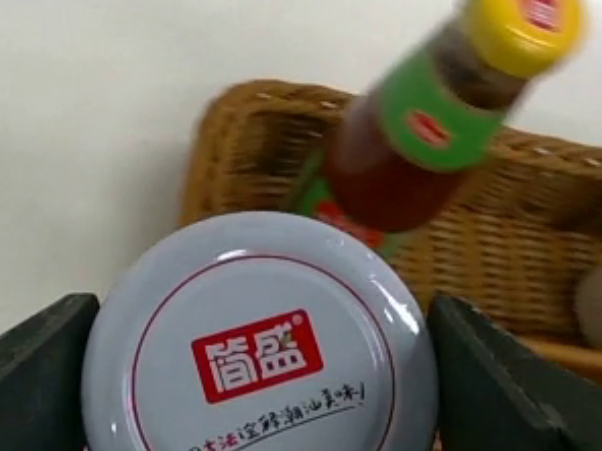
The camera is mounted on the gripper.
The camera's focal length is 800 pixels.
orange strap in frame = 0
